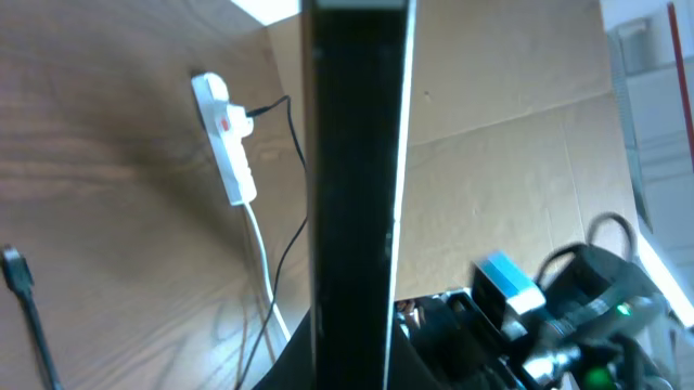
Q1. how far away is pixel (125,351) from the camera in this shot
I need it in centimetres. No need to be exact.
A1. 32 cm

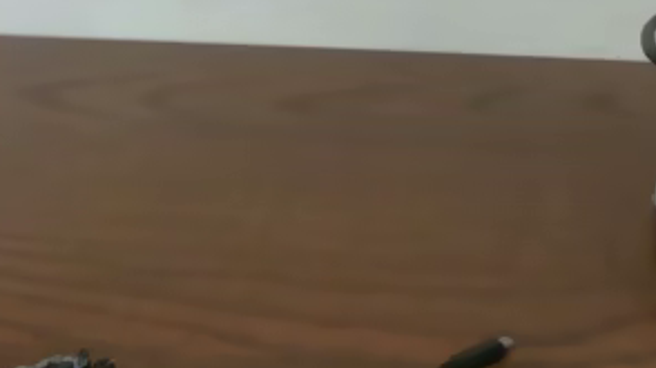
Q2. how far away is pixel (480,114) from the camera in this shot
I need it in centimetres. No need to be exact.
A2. 50 cm

